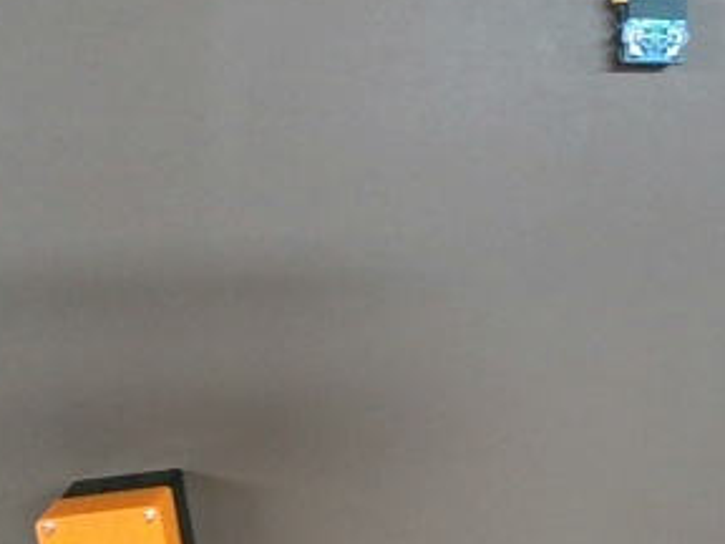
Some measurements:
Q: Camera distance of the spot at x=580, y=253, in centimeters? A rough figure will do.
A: Approx. 58 centimeters
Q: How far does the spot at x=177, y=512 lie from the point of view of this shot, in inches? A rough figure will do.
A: Approx. 23 inches
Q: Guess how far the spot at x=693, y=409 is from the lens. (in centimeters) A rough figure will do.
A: Approx. 59 centimeters
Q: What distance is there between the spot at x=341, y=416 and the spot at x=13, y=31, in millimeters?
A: Approx. 302 millimeters
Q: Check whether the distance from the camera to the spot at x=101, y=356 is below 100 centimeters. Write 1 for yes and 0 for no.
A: 1
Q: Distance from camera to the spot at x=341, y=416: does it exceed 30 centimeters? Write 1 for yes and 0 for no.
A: 1
